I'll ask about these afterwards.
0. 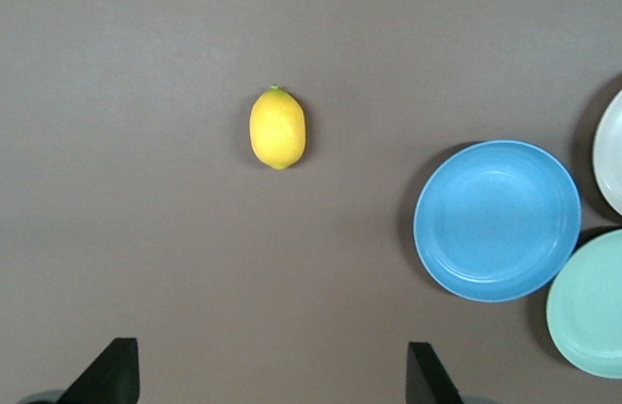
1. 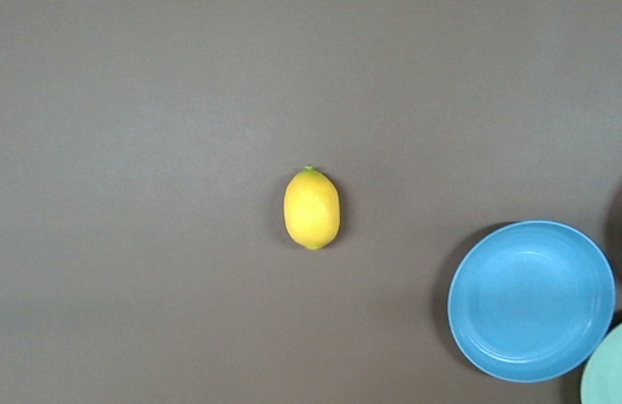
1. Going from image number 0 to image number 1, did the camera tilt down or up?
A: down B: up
B
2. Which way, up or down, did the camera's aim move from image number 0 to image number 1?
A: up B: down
A
